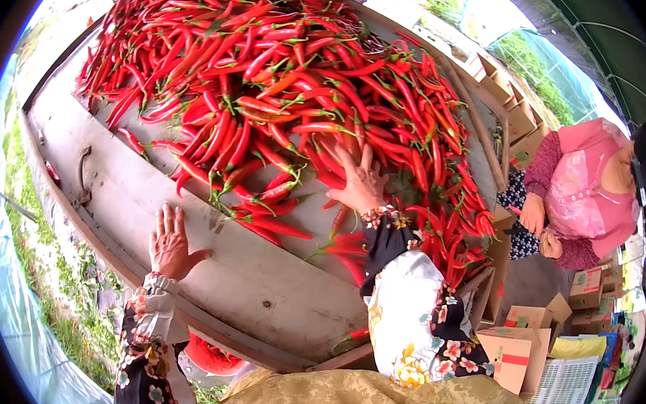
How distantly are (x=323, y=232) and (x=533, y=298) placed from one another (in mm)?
2171

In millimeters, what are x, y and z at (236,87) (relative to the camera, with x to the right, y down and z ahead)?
(-195, -256, 448)

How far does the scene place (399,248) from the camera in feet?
1.083

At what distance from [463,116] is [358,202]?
62.1 cm

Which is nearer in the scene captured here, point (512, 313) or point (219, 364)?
point (219, 364)

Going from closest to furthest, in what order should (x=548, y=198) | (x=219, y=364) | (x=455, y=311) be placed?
(x=455, y=311)
(x=548, y=198)
(x=219, y=364)

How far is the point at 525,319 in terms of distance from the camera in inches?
40.47

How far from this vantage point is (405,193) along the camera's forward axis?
54.1 cm

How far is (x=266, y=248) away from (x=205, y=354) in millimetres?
631

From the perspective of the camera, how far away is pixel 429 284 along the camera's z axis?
0.281 m

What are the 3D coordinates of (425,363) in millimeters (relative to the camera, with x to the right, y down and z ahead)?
(107, 171, 183)

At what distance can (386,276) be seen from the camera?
1.058 feet

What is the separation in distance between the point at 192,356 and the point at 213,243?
0.591 m

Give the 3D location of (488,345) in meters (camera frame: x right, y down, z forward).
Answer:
(0.989, 0.861, 0.914)

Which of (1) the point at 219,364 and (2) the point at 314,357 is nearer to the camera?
(2) the point at 314,357

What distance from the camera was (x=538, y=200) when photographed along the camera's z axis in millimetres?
455

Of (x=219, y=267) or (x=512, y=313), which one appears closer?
(x=219, y=267)

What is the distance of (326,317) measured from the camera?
43.1 centimetres

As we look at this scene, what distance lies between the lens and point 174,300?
0.257 m

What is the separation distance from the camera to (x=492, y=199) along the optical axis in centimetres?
65.6

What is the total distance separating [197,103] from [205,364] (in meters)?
0.836

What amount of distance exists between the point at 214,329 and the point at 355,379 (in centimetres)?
28.2

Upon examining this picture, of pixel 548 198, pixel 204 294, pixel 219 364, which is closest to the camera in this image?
pixel 204 294
